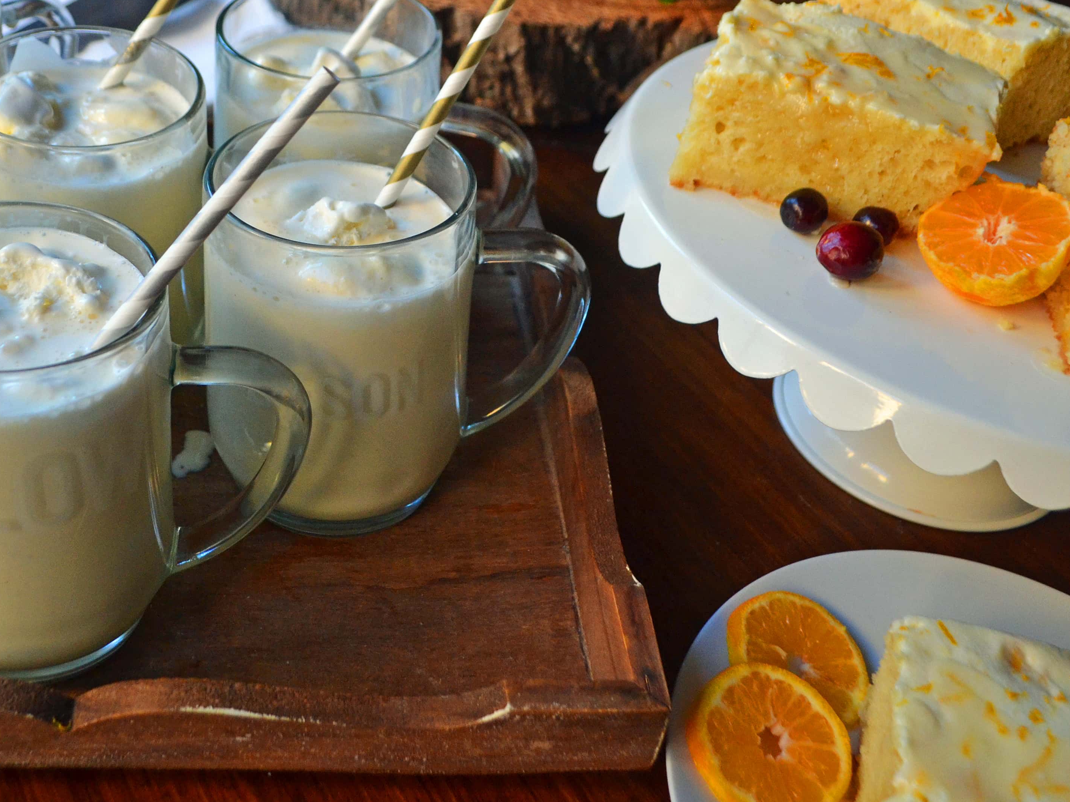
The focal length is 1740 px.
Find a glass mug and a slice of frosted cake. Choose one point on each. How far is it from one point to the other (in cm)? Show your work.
Glass mug: at (43, 469), depth ≈ 44.1 cm
Slice of frosted cake: at (836, 114), depth ≈ 58.0 cm
Gap across the image ≈ 25.8 cm
Depth gap = 58.0 - 44.1 = 13.9 cm
Distance = sqrt(gap across the image^2 + depth gap^2) = sqrt(25.8^2 + 13.9^2) = 29.3 cm
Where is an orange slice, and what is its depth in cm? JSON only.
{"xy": [999, 241], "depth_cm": 54.3}
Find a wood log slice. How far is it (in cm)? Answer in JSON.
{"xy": [553, 14], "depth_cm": 74.4}
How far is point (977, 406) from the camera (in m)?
0.50
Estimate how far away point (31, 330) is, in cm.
44.6
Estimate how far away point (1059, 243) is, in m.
0.54
